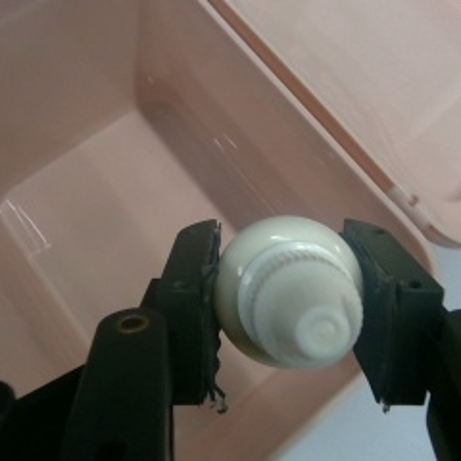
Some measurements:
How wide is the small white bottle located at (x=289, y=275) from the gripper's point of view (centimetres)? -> It measures about 2.8 centimetres.
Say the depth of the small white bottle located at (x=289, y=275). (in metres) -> Roughly 0.078 metres.
